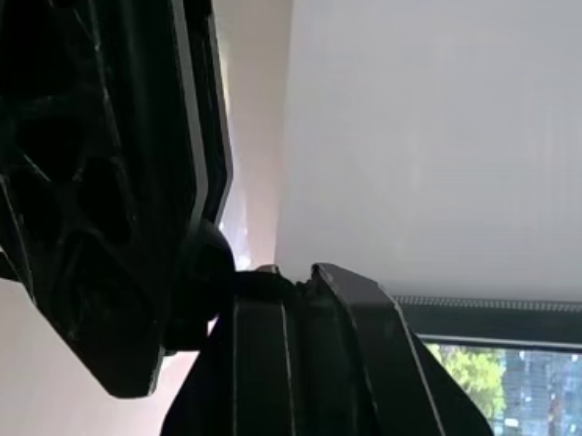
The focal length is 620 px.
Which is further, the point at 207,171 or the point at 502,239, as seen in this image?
the point at 502,239

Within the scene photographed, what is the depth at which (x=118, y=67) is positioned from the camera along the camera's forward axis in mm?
70

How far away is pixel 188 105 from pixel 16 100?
21 mm

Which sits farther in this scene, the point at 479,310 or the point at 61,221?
the point at 479,310

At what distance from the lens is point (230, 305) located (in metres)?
0.073

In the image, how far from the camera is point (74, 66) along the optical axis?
7.0 centimetres

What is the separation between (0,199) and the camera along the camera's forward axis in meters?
0.079

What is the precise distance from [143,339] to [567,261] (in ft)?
2.556

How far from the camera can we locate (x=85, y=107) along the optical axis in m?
0.071

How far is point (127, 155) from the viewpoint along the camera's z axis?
0.237 feet

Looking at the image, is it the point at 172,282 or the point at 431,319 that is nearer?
the point at 172,282

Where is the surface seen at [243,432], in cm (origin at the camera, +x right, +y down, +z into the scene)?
(-0.5, 2.1, 6.1)

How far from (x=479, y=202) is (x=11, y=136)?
2.546 feet

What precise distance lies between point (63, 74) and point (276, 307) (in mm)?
38

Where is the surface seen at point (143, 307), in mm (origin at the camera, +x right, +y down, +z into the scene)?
(-19, 12, 80)

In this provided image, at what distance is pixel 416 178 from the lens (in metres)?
0.811

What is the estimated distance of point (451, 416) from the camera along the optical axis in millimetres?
66

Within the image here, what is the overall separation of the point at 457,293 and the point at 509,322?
0.071 m

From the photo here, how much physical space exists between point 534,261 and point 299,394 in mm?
779

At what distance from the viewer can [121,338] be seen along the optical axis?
8.3 cm

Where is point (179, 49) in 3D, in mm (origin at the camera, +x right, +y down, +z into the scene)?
(-13, -20, 73)
